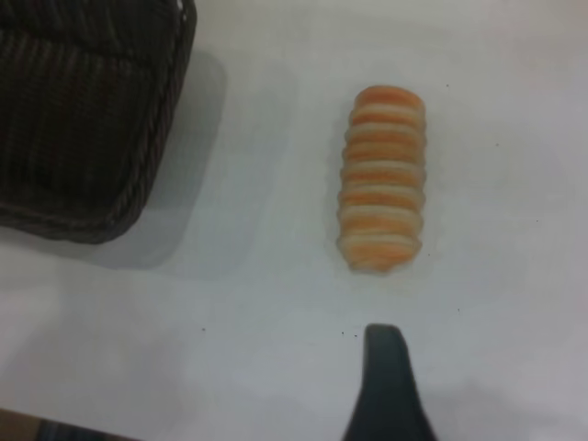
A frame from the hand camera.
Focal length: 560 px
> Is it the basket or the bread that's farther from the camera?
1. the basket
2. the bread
1.
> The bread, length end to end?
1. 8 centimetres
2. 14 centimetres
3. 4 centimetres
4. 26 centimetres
2.
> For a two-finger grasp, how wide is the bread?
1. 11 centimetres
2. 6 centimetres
2.
